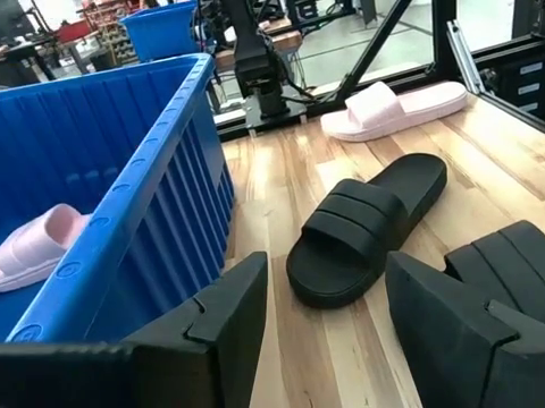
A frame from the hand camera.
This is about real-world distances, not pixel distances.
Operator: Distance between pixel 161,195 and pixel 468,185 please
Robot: 36.8 centimeters
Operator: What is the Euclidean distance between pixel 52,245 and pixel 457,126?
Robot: 60.3 centimeters
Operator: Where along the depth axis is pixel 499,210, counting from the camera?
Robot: 39.1 centimeters
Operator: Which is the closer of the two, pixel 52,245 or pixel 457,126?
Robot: pixel 52,245
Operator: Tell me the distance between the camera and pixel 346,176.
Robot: 54.2 centimeters
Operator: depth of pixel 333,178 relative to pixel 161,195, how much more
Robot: 27.9 centimeters
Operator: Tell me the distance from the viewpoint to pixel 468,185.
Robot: 44.2 centimeters
